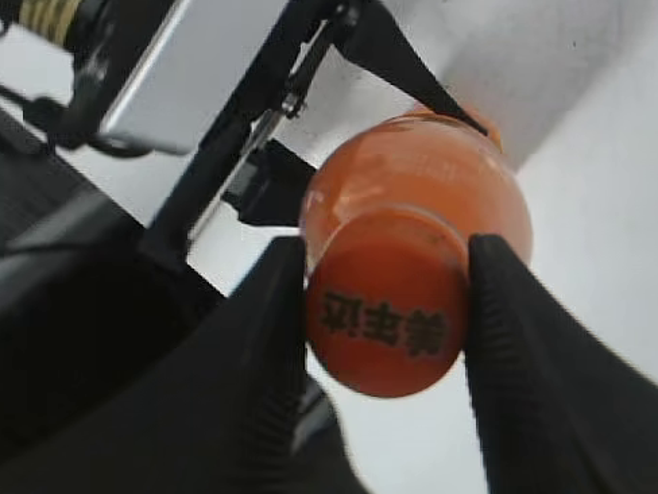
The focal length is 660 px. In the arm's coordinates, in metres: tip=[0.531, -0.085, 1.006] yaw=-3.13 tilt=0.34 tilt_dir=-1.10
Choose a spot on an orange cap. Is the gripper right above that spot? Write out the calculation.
Orange cap: at (386, 316)
Where the gripper would land: (389, 290)
Gap right in the image ≈ 0.000 m
Gap up in the image ≈ -0.002 m
Image right, in the arm's axes = (cos(yaw), sin(yaw)) = (cos(-3.13), sin(-3.13)) = (-1.000, -0.012)
Image up, in the arm's axes = (-sin(yaw), cos(yaw)) = (0.012, -1.000)
Move = gap right · image right + gap up · image up = 0.000 · (-1.000, -0.012) + (-0.002) · (0.012, -1.000) = (0.000, 0.002) m
Goal = tip + move = (0.531, -0.085) + (0.000, 0.002) = (0.531, -0.083) m
Length of the move = √(0.000² + 0.002²) = 0.002 m
Lined up (within 0.02 m)? 0.002 < 0.02, so yes
